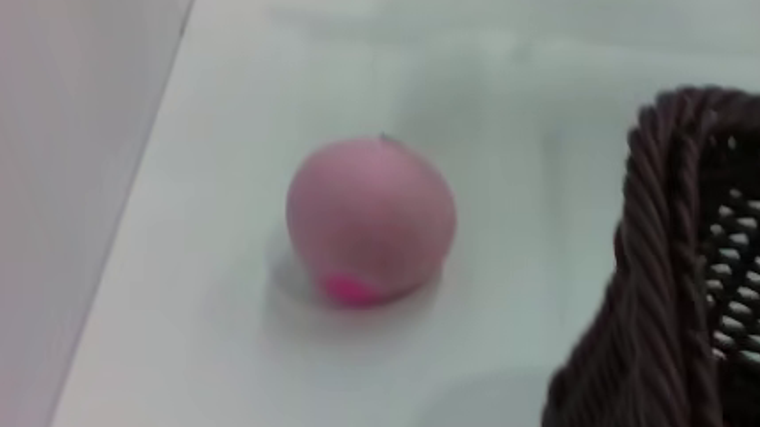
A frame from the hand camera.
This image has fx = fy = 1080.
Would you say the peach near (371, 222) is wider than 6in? No
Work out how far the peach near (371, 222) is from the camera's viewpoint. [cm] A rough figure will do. 46cm
